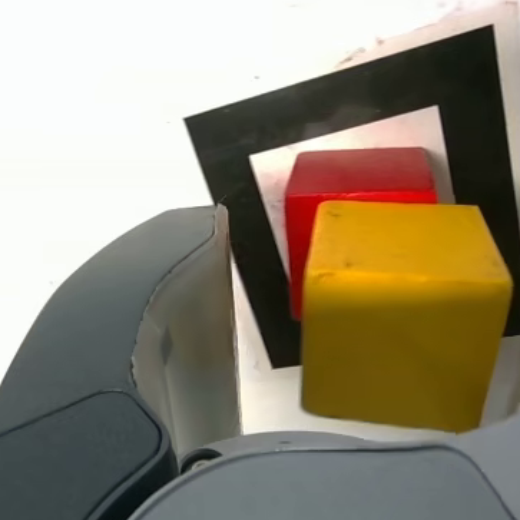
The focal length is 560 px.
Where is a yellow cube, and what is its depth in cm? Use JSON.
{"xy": [406, 285], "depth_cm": 11.1}
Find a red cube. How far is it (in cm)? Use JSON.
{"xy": [348, 174], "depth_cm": 16.1}
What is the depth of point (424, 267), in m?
0.114
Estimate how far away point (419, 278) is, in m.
0.111
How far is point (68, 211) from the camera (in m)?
0.217
